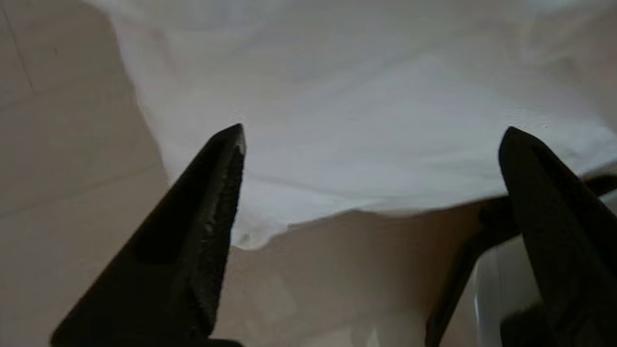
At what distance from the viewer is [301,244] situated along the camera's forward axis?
2.749 feet

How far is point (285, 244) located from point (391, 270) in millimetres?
207

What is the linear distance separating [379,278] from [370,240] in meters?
0.076

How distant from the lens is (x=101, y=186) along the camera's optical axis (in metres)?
0.889

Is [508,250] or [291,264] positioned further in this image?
[291,264]

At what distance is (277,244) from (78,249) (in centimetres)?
41.2

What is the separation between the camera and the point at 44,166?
0.893 m

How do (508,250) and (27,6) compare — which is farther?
(27,6)

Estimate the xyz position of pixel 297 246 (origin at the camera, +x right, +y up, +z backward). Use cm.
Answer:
(-1.9, -13.9, -84.0)

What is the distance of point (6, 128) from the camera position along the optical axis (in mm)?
881

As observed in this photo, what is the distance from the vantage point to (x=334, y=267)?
836 millimetres

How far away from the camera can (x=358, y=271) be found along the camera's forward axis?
32.74 inches

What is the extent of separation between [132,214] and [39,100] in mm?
285

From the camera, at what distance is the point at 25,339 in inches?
37.14

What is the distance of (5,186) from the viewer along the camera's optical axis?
2.961ft

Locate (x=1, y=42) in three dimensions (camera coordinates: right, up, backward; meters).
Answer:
(-0.584, 0.250, -0.851)

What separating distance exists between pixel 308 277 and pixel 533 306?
410 mm

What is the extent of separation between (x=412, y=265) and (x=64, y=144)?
2.370 ft

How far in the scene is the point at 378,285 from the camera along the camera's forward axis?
32.72 inches

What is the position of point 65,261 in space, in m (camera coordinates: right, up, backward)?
(-0.493, -0.179, -0.916)

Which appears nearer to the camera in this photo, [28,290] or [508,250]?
[508,250]
